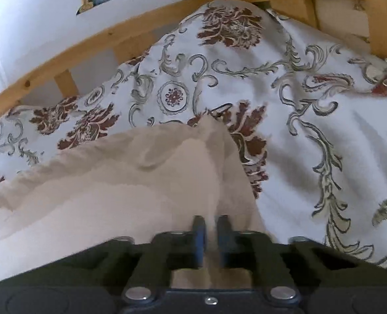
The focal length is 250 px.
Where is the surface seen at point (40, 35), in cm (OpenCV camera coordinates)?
(-47.5, -37.1, 58.3)

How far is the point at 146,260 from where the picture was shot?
71 millimetres

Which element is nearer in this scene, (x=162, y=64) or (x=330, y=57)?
(x=330, y=57)

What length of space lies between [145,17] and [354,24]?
0.531 meters

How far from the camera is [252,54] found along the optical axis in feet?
1.343

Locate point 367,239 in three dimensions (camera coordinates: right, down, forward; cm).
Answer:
(11.1, 5.3, 12.3)

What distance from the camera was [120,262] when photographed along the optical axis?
7.1 cm

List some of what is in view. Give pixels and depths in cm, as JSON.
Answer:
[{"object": "bed", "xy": [341, 132], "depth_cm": 18.1}]

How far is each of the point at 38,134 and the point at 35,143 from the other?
3.4cm

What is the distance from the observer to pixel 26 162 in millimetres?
494

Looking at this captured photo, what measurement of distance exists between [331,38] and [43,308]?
1.475 ft

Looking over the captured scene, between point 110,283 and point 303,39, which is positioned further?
point 303,39

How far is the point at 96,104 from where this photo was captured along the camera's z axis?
556mm

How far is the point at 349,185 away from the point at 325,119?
69mm

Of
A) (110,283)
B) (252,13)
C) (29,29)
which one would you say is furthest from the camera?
(29,29)

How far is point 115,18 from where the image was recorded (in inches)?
24.86

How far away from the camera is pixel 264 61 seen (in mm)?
386

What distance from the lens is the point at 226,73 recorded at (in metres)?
0.394
